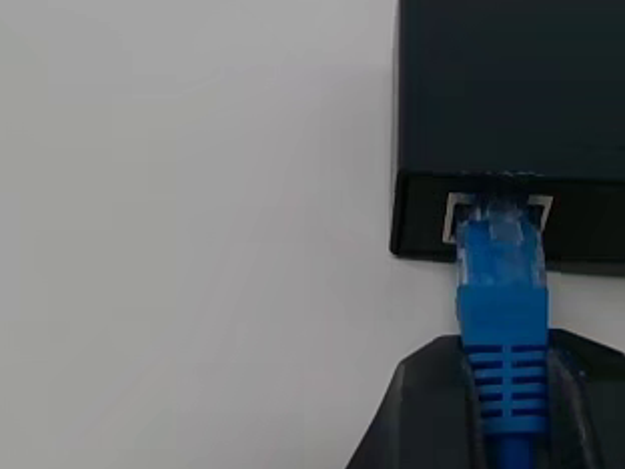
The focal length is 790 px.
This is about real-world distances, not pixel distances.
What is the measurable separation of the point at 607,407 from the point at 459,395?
0.56 inches

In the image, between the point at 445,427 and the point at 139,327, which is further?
the point at 139,327

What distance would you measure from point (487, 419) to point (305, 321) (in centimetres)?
3.4

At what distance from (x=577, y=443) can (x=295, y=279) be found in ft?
0.189

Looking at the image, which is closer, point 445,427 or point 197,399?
point 445,427

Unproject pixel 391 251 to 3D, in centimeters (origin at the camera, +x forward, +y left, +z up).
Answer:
(11.9, -1.2, -0.3)

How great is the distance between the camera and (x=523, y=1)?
0.123 m

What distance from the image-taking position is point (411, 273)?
11.9 cm

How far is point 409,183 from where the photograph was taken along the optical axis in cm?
10.5

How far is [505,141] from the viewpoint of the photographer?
0.105 metres

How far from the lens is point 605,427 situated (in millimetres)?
66

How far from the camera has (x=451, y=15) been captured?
12.2 centimetres

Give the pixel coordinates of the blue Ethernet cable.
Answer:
[503,333]

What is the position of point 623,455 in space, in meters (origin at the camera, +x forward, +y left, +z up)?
(0.063, -0.026, -0.019)

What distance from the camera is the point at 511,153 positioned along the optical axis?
0.104 meters

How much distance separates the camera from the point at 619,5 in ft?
0.398

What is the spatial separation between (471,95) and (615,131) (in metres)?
0.021

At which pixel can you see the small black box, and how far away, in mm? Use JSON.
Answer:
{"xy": [591, 109], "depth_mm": 108}
